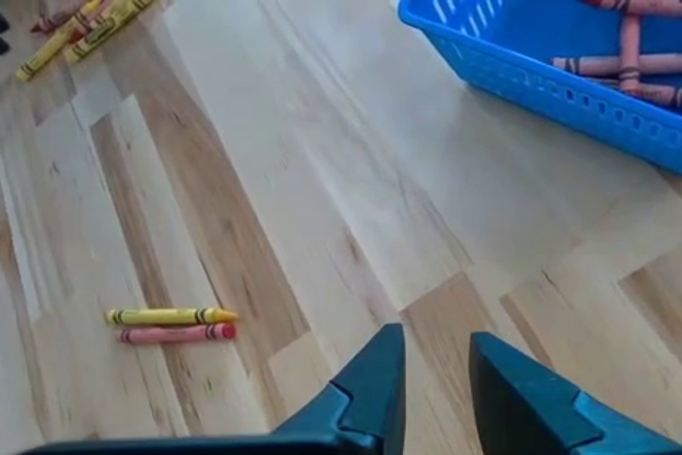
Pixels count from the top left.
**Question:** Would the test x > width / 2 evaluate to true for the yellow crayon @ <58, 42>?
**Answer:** no

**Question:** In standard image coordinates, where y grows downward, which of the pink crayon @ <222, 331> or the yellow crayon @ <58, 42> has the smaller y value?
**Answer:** the yellow crayon

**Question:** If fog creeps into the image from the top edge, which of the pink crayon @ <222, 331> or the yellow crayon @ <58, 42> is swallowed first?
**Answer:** the yellow crayon

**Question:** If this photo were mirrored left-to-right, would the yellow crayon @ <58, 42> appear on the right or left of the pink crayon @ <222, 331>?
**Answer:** right

